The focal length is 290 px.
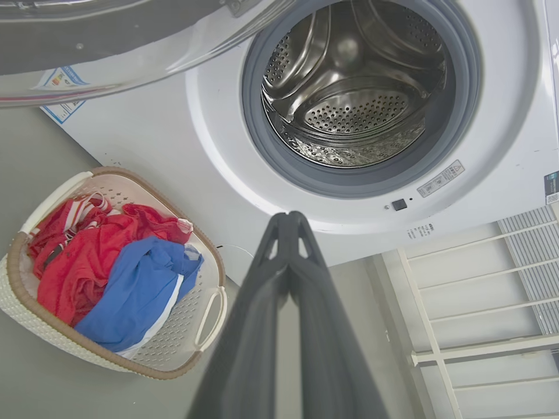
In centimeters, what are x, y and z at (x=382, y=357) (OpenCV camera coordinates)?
(56.1, 81.0, 152.4)

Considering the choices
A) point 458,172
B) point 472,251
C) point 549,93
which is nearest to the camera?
point 549,93

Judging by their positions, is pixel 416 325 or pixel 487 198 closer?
pixel 487 198

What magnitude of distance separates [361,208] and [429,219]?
12.7 centimetres

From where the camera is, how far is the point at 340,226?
578 mm

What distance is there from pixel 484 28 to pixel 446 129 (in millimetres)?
139

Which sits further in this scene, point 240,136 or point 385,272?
point 385,272

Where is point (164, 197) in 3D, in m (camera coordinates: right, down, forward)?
(-0.200, -0.021, 0.512)

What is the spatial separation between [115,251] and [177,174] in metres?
0.17

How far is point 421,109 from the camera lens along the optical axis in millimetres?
427

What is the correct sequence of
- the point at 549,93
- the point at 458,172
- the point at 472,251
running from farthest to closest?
the point at 472,251 > the point at 458,172 > the point at 549,93

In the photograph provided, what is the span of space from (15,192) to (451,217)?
73.1 centimetres

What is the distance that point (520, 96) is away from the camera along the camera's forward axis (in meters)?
0.35

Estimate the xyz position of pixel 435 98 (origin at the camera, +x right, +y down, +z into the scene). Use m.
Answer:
(0.234, -0.167, 0.407)

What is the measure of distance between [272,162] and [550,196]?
481mm

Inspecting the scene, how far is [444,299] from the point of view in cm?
194.7

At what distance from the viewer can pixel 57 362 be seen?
44.1 centimetres

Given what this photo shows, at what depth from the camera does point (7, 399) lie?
38.4cm

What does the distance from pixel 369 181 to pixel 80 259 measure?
0.46 m

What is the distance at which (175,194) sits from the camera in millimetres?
579

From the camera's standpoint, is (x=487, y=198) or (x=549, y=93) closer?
(x=549, y=93)

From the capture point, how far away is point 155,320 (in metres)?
0.46

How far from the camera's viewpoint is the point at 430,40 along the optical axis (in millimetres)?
356
